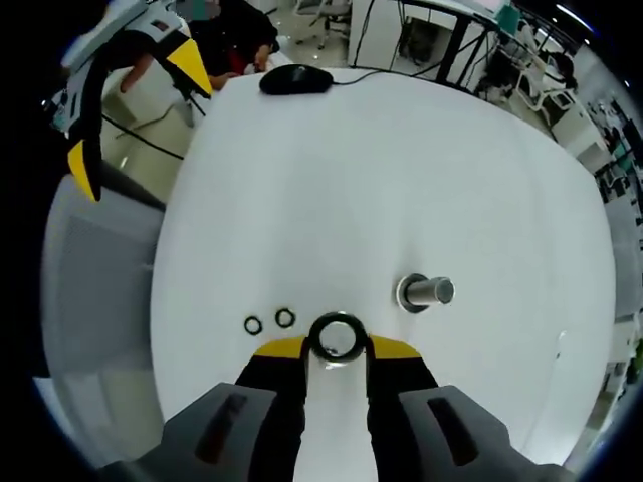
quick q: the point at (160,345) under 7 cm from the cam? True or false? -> false
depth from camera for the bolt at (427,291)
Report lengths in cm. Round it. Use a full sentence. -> The estimated depth of the bolt at (427,291) from the camera is 13 cm.
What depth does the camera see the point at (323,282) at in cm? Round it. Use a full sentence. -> The point at (323,282) lies at roughly 18 cm from the camera.
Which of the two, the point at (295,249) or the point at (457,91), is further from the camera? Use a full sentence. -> Of the point at (295,249) and the point at (457,91), the one farther from the camera is the point at (457,91).
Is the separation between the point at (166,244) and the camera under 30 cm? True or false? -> true
